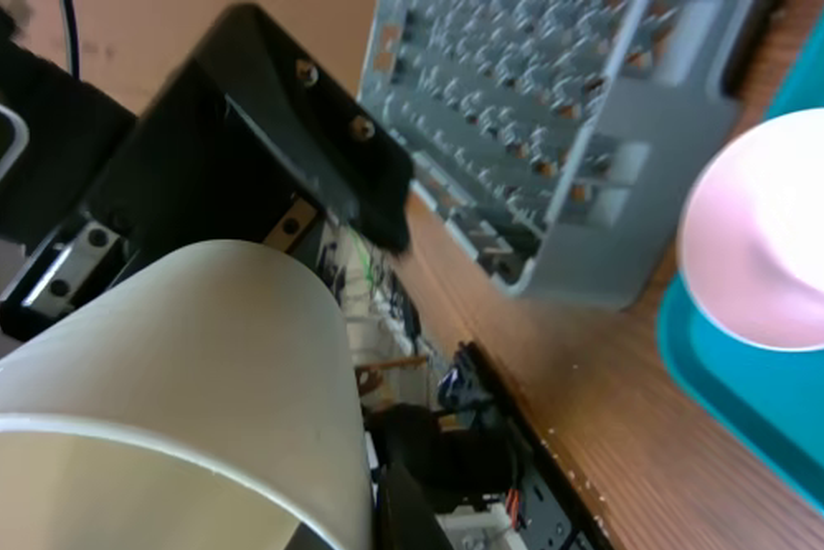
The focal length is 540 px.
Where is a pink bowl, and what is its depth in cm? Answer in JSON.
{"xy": [790, 241], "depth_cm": 29.1}
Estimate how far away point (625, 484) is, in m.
0.413
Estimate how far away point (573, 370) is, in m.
0.471
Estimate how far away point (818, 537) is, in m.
0.290
